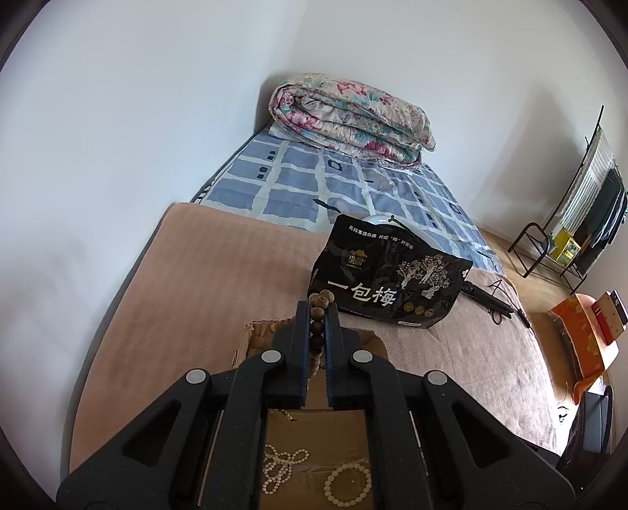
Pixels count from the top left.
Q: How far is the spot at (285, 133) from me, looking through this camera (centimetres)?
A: Approximately 91.6 cm.
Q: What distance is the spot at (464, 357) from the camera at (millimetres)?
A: Approximately 357 mm.
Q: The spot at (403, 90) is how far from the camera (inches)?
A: Approximately 45.3 in.
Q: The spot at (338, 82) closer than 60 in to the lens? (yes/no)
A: Yes.
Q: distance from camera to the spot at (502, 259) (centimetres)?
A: Approximately 146.1 cm.
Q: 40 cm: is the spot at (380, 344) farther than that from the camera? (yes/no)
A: No.
